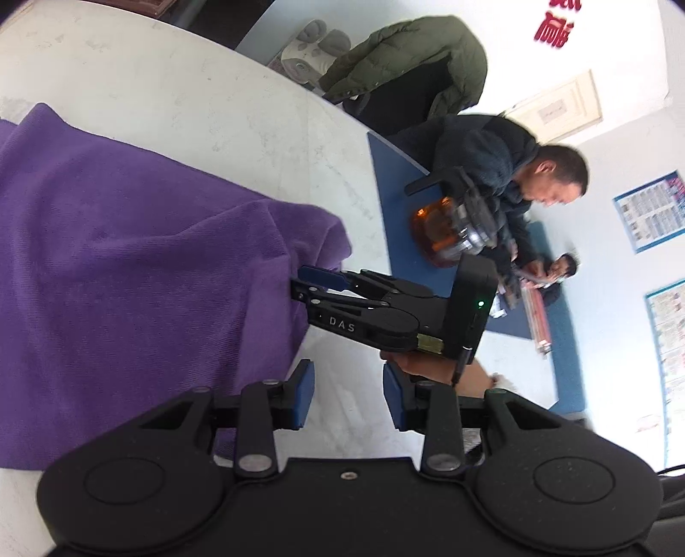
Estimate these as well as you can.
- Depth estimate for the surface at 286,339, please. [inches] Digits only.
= 10.9
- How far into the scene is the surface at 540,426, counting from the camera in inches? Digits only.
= 2.8
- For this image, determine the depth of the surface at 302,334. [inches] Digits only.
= 12.6
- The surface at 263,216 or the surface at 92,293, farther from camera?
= surface at 263,216
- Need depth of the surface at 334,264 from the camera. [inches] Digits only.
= 15.4
